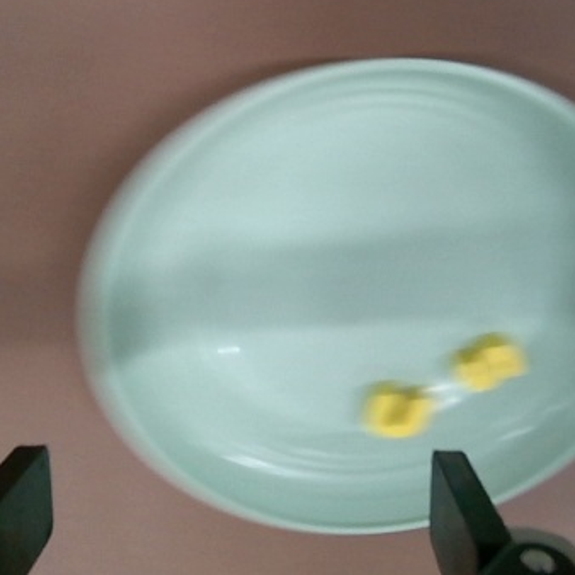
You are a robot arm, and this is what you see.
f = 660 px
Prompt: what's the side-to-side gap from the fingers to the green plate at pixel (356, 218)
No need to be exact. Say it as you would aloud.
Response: Right: three centimetres.

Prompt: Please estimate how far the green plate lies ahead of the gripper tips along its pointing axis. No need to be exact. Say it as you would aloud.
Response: Seven centimetres.

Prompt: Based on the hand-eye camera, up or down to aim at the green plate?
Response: Up.

